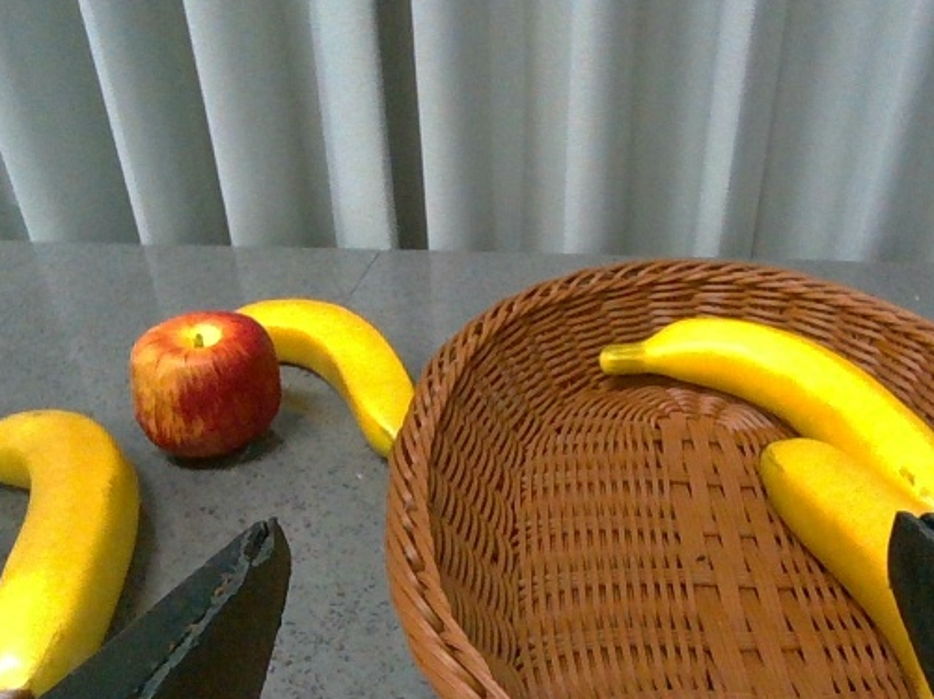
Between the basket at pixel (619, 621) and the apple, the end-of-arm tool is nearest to the basket.
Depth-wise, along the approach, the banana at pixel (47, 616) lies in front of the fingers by 3.7 inches.
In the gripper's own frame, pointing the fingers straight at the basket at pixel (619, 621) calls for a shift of 1.3 inches right and 5.9 inches down.
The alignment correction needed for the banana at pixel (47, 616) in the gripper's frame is 6.3 inches left and 4.9 inches down.
